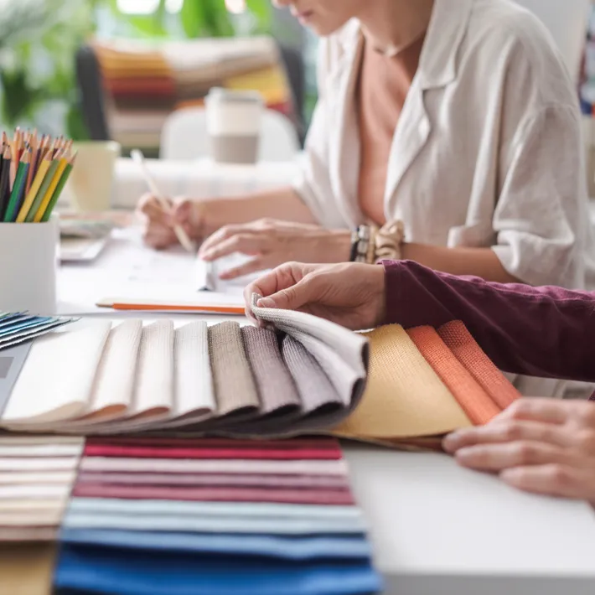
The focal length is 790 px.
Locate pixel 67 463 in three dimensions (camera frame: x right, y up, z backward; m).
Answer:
(-0.13, -0.09, -0.43)

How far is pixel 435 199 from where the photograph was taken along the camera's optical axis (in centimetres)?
118

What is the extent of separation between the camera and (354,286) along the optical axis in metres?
0.70

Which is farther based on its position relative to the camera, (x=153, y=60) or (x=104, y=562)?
(x=153, y=60)

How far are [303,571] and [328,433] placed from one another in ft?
0.46

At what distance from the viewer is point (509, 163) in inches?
42.8

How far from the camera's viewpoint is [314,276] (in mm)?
696

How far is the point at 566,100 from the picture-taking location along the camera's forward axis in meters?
1.06

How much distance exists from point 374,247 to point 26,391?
1.97 ft

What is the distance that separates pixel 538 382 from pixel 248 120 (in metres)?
0.97

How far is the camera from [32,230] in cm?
77

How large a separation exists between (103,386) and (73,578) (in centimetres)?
19

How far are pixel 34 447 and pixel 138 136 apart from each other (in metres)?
2.90

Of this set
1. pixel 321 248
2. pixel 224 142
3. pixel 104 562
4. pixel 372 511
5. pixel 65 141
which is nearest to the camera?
pixel 104 562

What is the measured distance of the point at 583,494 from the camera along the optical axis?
0.44m

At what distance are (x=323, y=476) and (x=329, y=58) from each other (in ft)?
3.96

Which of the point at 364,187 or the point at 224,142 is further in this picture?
the point at 224,142

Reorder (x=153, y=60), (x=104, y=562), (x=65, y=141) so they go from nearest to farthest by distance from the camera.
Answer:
(x=104, y=562), (x=65, y=141), (x=153, y=60)

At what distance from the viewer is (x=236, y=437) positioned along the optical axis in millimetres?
470

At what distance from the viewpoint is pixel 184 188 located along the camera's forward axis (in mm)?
1662

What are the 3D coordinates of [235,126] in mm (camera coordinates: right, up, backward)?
(-141, 388, -1779)

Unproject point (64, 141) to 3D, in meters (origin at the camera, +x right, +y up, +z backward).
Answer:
(-0.24, 0.16, -0.81)

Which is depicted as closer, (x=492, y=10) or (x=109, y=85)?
(x=492, y=10)
